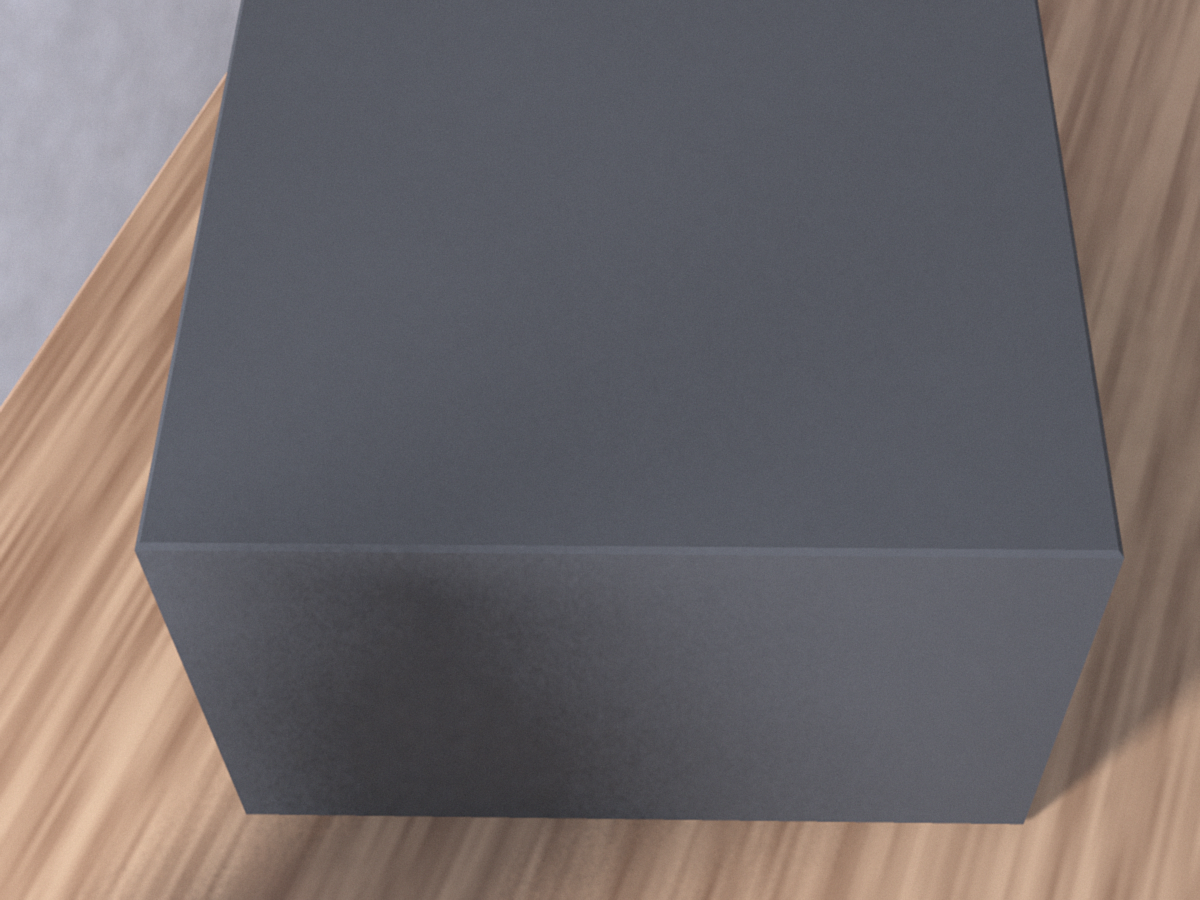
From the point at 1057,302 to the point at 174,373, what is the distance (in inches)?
5.11

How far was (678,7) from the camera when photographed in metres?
0.320

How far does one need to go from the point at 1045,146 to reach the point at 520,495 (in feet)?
0.339

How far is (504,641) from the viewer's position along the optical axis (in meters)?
0.280

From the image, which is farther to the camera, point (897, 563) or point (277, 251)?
point (277, 251)

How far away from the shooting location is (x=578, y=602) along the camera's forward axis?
0.270m

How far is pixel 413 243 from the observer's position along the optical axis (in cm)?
29.1

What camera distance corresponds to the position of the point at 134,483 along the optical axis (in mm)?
375

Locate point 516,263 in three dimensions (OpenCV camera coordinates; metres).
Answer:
(-0.013, -0.028, 0.289)

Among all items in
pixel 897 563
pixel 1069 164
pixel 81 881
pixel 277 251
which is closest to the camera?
pixel 897 563

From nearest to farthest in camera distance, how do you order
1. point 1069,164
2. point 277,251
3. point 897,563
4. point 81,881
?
point 897,563, point 277,251, point 81,881, point 1069,164

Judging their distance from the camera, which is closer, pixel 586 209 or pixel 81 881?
pixel 586 209

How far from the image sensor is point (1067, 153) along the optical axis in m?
0.419

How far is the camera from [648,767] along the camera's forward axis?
1.029 ft

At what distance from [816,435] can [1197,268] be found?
165 millimetres

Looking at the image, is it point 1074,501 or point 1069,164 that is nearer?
point 1074,501

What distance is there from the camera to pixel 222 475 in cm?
26.8

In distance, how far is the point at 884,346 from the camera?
0.278 meters

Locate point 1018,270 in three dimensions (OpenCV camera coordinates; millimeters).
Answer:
(62, -27, 285)

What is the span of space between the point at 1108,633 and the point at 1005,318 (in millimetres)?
94

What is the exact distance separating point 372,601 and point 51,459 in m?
0.133

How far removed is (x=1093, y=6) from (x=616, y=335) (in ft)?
0.714

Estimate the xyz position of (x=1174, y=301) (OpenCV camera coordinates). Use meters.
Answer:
(0.118, -0.031, 0.394)
